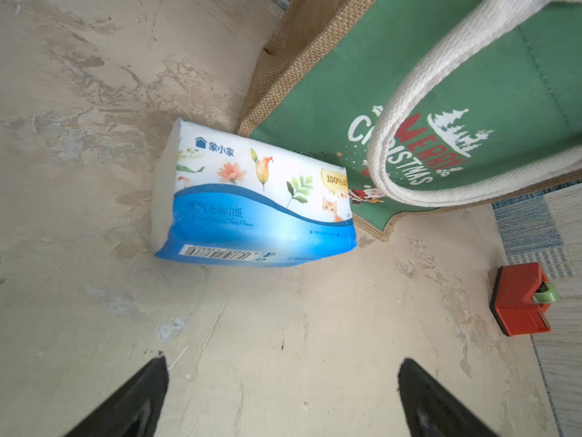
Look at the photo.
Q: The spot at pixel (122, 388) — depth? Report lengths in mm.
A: 73 millimetres
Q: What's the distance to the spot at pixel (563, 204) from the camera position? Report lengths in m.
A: 0.570 metres
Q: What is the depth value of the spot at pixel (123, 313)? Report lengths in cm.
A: 16.1 centimetres
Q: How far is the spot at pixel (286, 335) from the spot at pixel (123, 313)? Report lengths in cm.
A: 13.0 centimetres
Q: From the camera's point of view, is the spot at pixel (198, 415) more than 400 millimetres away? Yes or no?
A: no
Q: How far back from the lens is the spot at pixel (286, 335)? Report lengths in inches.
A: 8.8 inches
